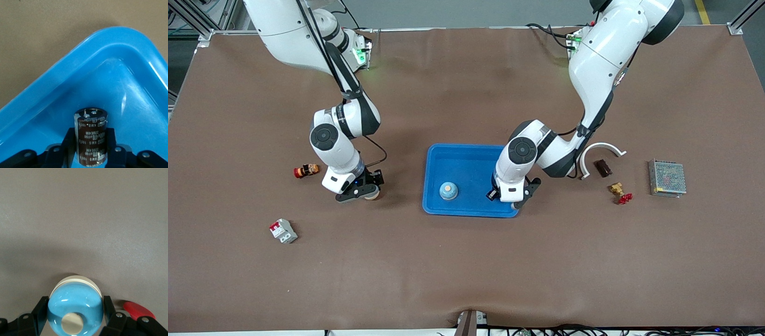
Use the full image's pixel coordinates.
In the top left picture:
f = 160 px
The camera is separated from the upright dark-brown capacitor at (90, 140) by 13.6 centimetres.
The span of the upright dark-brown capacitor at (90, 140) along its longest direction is 5.2 centimetres.
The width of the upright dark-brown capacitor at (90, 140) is 2.7 centimetres.
